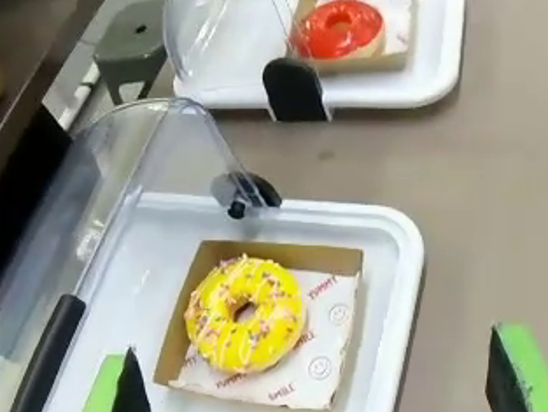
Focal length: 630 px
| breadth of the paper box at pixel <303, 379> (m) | 0.143 |
